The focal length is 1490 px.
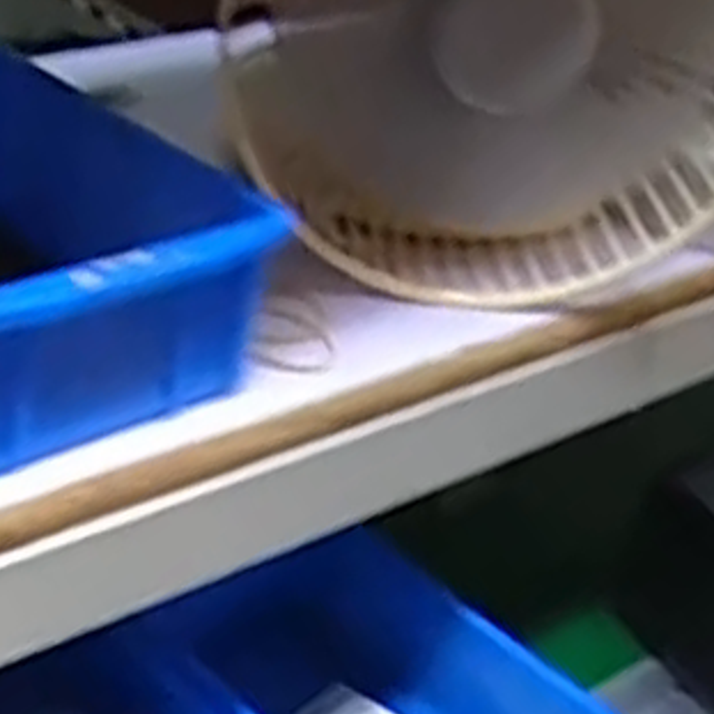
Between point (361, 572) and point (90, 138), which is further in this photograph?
point (361, 572)

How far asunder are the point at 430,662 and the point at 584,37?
0.950 ft

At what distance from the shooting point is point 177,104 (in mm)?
650

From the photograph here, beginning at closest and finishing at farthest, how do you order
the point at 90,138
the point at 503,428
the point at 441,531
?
the point at 90,138 < the point at 503,428 < the point at 441,531

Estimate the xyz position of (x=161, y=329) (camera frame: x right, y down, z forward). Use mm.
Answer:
(-58, -8, 438)

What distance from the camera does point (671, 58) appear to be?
55.3 cm

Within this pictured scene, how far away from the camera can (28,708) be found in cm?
61.2

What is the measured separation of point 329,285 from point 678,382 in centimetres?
17.0

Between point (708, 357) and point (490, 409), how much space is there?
0.300ft

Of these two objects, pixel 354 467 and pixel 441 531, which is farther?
pixel 441 531

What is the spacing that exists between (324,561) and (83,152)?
0.812ft

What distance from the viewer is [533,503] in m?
0.902

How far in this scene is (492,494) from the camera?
91.3 cm

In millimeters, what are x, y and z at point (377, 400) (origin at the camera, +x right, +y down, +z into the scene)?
(7, 15, 505)

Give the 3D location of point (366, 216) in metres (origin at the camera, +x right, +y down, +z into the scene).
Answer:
(0.003, -0.053, 0.569)

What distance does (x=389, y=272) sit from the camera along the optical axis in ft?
1.801

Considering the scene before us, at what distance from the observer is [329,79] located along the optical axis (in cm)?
53.7

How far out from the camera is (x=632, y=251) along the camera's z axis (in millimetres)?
557

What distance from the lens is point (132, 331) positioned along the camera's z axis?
0.426 meters

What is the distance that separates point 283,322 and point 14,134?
0.117 meters

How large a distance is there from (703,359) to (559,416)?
2.54 inches

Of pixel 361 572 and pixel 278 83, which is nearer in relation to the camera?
pixel 278 83

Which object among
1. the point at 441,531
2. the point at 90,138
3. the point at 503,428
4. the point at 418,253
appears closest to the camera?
the point at 90,138
